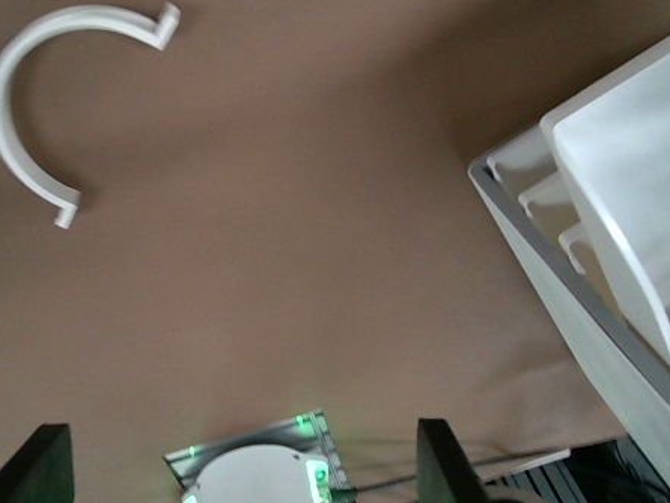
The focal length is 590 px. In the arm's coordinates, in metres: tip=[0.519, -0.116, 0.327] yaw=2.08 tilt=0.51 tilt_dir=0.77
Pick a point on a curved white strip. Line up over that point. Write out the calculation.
Curved white strip: at (118, 20)
Spot straight below the gripper: (204, 54)
Error right in the image ≈ -0.058 m
Error up in the image ≈ 0.034 m
Image right, in the arm's axes = (cos(yaw), sin(yaw)) = (cos(2.08), sin(2.08)) = (-0.487, 0.873)
Image up, in the arm's axes = (-sin(yaw), cos(yaw)) = (-0.873, -0.487)
Move = error right × image right + error up × image up = -0.058 × (-0.487, 0.873) + 0.034 × (-0.873, -0.487) = (-0.001, -0.067) m
Target = tip + move = (0.519, -0.116) + (-0.001, -0.067) = (0.518, -0.183) m
Length of the move = √((-0.001)² + (-0.067)²) = 0.067 m
Lined up before moving (within 0.02 m)? 0.067 ≥ 0.02, so no
